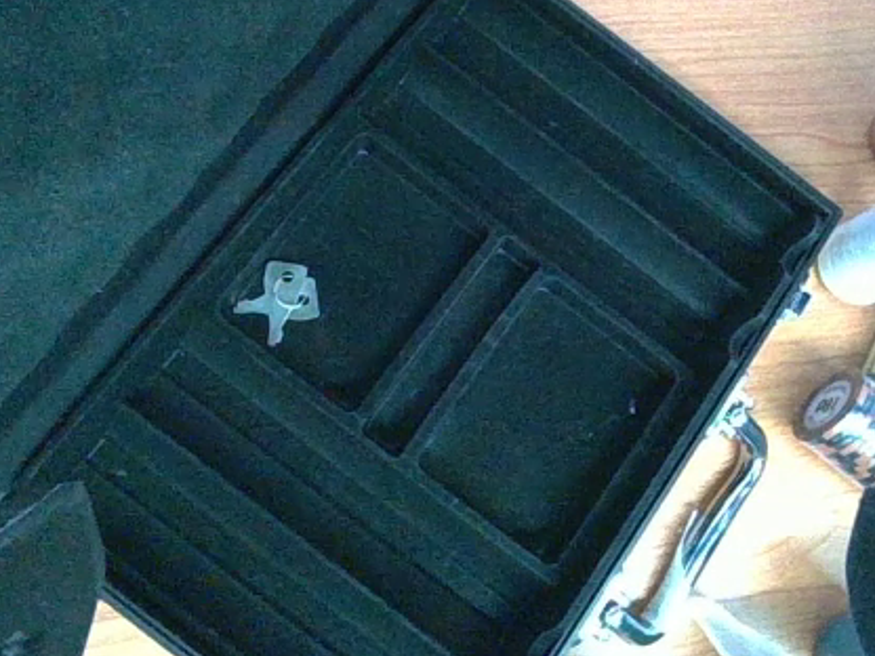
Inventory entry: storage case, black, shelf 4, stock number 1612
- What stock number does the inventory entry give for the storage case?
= Stock number 1612
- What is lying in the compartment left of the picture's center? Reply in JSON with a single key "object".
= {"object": "pair of small keys on a ring"}
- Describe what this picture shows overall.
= An open black case with a dark, fabric-like lining and molded compartments is seen from above, with a pair of small keys inside it. The case has a shiny metal handle, and a few other items are partly visible at the right edge. Dark gripper fingers show at the lower corners.
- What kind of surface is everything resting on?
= It is a light brown surface with a wood grain.
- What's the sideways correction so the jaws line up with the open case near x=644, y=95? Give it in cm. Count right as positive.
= +7.6
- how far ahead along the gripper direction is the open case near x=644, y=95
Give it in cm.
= 28.6
